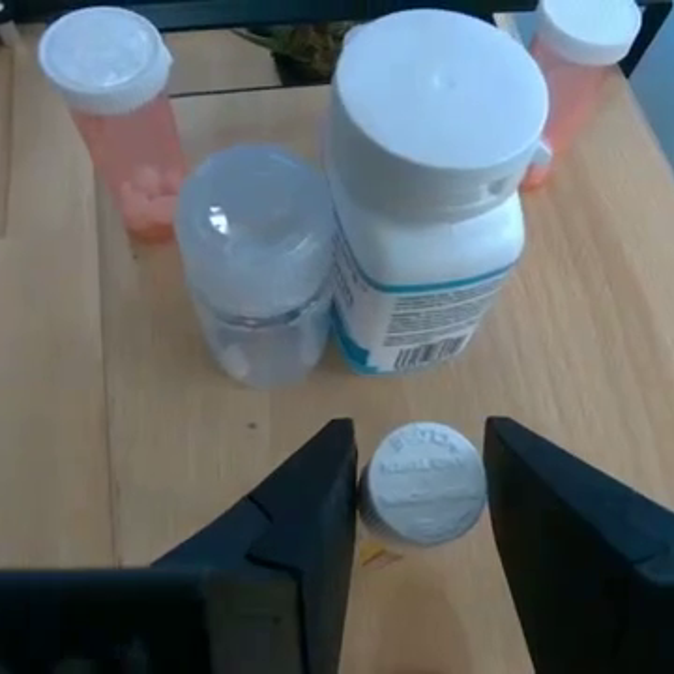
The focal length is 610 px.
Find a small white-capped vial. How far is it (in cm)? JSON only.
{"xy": [422, 482], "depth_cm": 9.0}
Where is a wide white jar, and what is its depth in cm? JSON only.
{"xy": [431, 188], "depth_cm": 10.6}
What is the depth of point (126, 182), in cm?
16.3
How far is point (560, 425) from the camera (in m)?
0.174
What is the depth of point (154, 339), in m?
0.170
